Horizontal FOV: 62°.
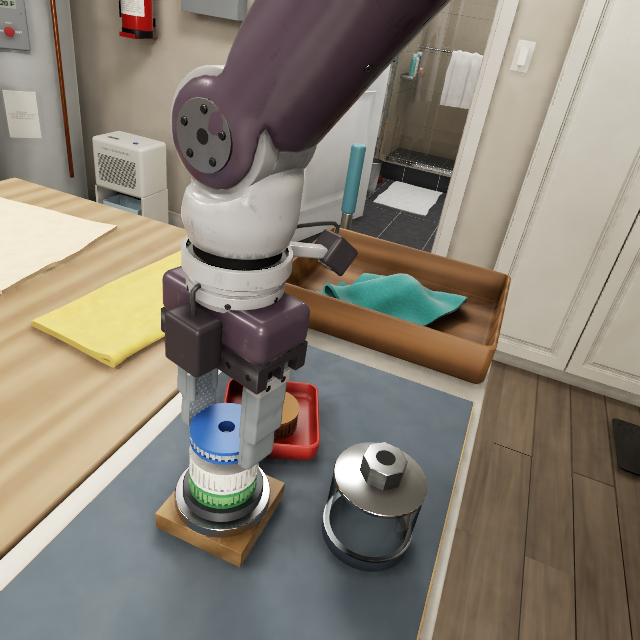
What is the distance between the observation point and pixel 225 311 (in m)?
0.324

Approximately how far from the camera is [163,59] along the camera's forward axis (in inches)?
108.29

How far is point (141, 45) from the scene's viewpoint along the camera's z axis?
2762mm

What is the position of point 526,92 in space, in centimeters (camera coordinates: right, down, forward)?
(86.0, -94.7, 220.4)

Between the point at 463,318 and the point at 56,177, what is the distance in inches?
105.58

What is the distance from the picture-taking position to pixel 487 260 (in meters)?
2.580

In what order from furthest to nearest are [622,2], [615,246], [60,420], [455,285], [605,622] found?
[615,246] → [622,2] → [605,622] → [455,285] → [60,420]

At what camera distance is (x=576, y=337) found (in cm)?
215.6

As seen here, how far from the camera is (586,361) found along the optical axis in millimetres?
2191

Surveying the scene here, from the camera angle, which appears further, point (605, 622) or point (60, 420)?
point (605, 622)

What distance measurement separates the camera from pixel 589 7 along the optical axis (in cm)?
167.2

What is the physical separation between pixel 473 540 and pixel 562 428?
2.418ft

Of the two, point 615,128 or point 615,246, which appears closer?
point 615,128

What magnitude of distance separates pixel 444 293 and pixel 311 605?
542mm

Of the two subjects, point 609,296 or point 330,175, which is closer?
point 609,296

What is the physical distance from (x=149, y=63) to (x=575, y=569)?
2.926 m

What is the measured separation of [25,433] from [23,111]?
261.8cm

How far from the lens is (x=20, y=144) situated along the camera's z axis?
8.703 ft

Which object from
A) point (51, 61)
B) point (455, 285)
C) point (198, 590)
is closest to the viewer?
point (198, 590)

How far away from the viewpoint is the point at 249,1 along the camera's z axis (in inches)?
96.84

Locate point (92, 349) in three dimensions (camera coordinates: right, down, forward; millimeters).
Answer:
(-269, 35, 625)

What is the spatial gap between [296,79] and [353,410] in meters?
0.423

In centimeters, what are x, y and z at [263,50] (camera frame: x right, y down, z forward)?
(-2.5, -11.9, 23.4)
